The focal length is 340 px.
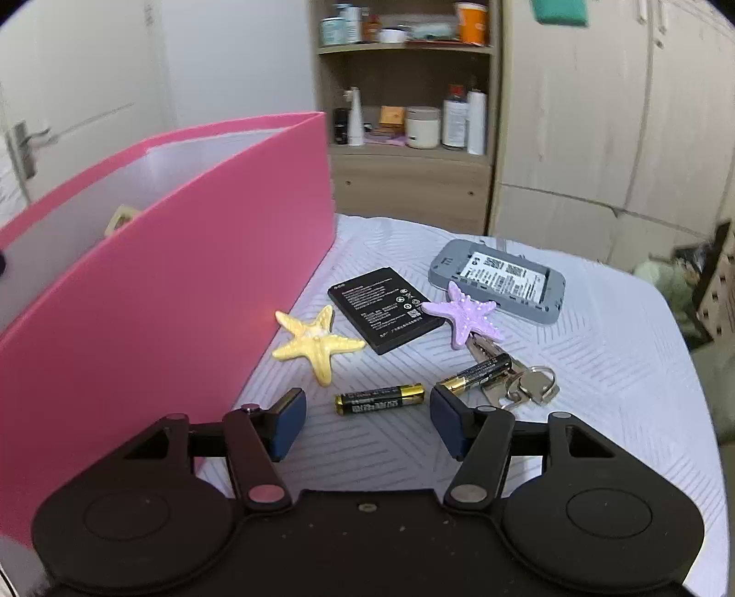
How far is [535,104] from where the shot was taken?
0.626 meters

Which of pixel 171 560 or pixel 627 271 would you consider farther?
pixel 627 271

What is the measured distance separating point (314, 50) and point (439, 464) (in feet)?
3.178

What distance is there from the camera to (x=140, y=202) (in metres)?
0.270

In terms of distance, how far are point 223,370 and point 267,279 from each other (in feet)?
0.177

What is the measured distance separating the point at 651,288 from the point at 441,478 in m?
0.256

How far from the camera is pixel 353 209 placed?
97.8cm

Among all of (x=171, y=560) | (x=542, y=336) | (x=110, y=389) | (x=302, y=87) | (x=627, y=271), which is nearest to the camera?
(x=171, y=560)

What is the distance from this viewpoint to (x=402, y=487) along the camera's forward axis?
0.125 m

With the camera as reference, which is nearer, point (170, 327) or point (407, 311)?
point (170, 327)

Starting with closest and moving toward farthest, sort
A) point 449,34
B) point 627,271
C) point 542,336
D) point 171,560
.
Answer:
point 171,560
point 542,336
point 449,34
point 627,271

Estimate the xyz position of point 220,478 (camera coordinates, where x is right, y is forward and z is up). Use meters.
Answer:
(-0.060, 0.121, -0.068)

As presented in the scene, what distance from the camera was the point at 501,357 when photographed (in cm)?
16.7

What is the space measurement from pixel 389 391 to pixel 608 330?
157 mm

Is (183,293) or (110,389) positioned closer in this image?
(110,389)

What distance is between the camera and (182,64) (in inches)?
39.28

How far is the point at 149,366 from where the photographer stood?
0.325ft

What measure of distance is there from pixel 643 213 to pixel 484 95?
539mm

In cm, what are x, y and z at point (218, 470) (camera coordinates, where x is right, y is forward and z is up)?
(-6.1, 12.4, -6.5)

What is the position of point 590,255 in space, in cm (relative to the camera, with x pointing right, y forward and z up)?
(63.9, 82.1, 16.6)

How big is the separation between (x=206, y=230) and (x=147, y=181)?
9.41 inches

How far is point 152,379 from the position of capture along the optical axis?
0.101 metres

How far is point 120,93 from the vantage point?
0.856 meters
